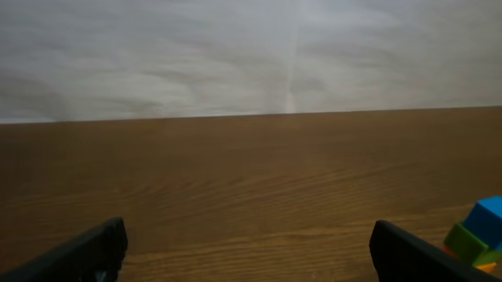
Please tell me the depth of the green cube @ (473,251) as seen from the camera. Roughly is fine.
The depth is 21 cm.
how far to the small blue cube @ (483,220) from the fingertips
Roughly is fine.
Distance is 23 cm.
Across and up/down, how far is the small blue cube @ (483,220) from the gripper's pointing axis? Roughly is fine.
It's 19 cm right and 8 cm down.
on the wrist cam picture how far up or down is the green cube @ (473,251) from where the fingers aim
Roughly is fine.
Nudge it 10 cm down.
